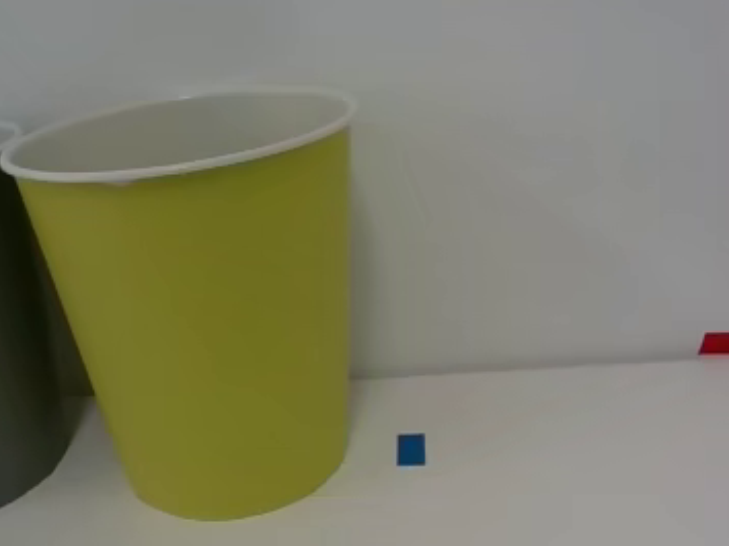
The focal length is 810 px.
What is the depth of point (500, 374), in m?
0.613
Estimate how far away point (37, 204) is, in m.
0.444
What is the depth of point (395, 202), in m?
0.569
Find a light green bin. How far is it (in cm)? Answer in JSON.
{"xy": [214, 325], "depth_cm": 44.3}
